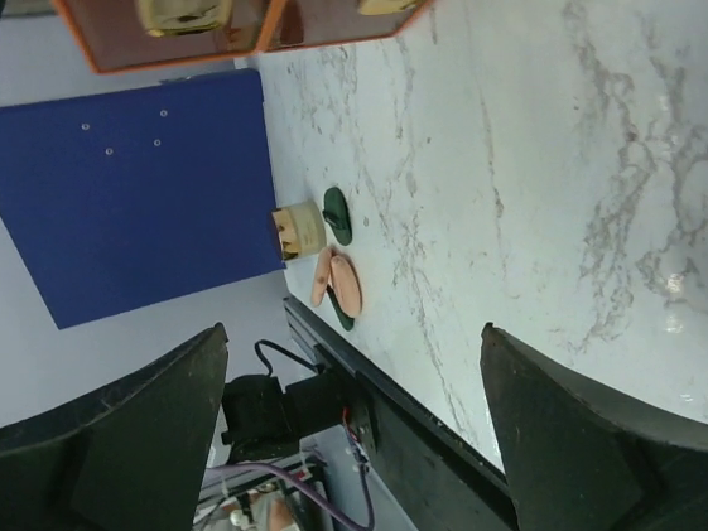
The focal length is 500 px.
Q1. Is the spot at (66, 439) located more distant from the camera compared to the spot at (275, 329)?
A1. no

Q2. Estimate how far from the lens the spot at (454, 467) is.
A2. Somewhere near 345 millimeters.

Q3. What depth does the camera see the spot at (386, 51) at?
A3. The camera is 278 millimeters from the spot at (386, 51).

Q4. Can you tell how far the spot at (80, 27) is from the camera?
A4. 168 millimeters from the camera.

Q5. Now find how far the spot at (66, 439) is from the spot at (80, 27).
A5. I'd say 154 millimeters.

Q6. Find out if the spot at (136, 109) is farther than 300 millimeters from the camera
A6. yes

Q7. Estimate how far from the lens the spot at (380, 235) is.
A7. That's 363 millimeters.

